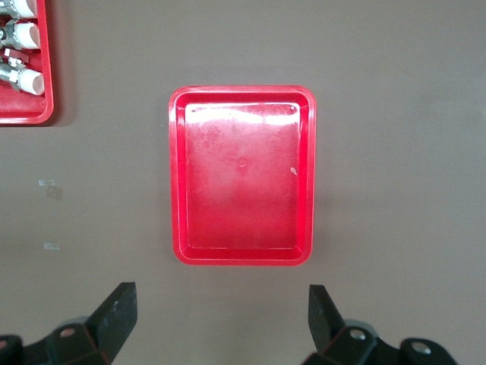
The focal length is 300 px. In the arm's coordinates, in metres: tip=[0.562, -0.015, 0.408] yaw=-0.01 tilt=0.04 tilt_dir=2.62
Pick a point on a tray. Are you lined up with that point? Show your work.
Tray: at (244, 140)
Spot straight below the gripper: (244, 194)
Error right in the picture ≈ 0.000 m
Error up in the picture ≈ 0.103 m
Picture right, in the arm's axes = (cos(yaw), sin(yaw)) = (cos(-0.01), sin(-0.01)) = (1.000, -0.010)
Picture up, in the arm's axes = (-sin(yaw), cos(yaw)) = (0.010, 1.000)
Move = error right · picture right + error up · picture up = 0.000 · (1.000, -0.010) + 0.103 · (0.010, 1.000) = (0.001, 0.103) m
Target = tip + move = (0.562, -0.015) + (0.001, 0.103) = (0.563, 0.088) m
Distance to move = √(0.001² + 0.103²) = 0.103 m
Lined up (within 0.02 m)? 0.103 ≥ 0.02, so no
